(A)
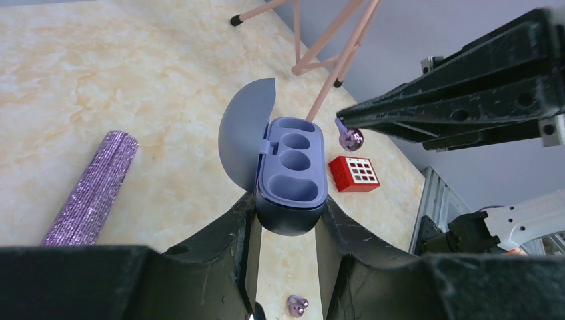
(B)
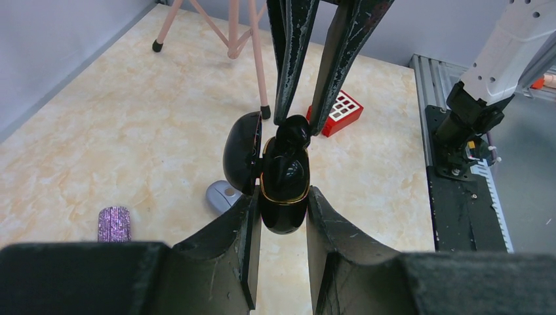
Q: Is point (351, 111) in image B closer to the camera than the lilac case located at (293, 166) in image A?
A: no
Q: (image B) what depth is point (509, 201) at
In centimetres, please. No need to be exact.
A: 52
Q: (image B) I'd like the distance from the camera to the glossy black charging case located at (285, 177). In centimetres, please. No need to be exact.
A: 12
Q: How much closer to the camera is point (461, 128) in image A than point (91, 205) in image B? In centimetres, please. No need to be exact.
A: 20
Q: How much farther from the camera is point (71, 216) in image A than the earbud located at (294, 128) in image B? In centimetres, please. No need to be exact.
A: 13
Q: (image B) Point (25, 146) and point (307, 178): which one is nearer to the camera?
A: point (307, 178)
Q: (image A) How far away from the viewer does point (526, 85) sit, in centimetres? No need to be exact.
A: 16
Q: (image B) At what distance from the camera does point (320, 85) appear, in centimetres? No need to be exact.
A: 13
